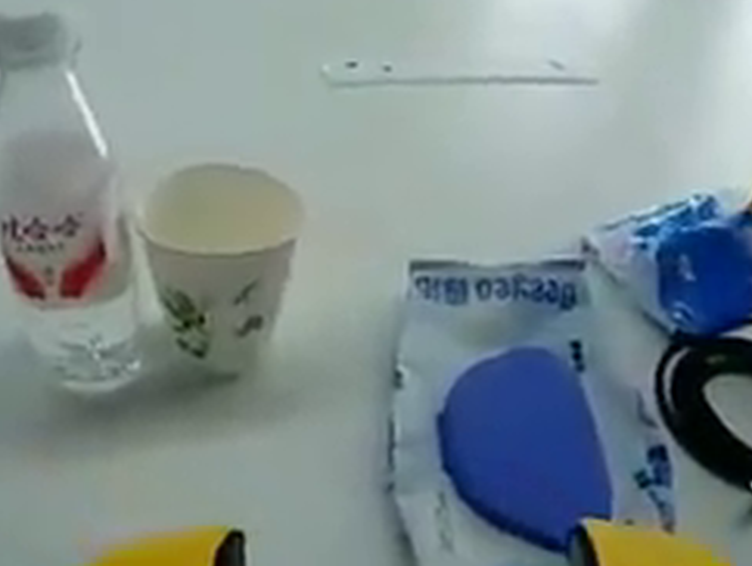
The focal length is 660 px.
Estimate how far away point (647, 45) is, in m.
0.83
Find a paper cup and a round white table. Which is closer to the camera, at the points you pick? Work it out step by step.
Paper cup: at (215, 256), depth ≈ 24.7 cm
Round white table: at (421, 160), depth ≈ 48.4 cm
Compare the depths: 24.7 < 48.4
Closer to the camera: paper cup
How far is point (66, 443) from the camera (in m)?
0.25
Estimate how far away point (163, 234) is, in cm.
27.2
